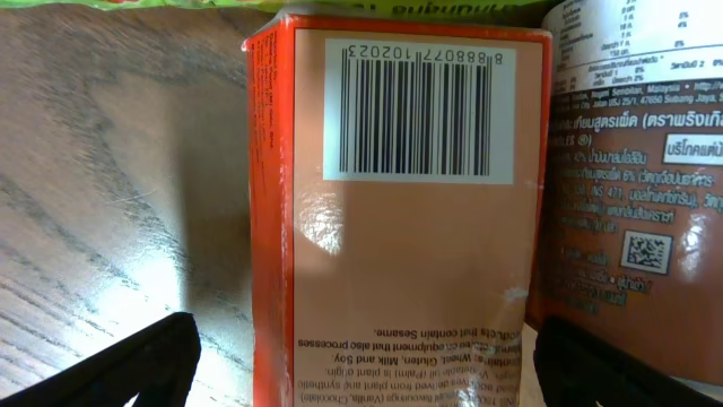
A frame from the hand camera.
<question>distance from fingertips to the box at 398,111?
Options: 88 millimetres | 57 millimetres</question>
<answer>57 millimetres</answer>
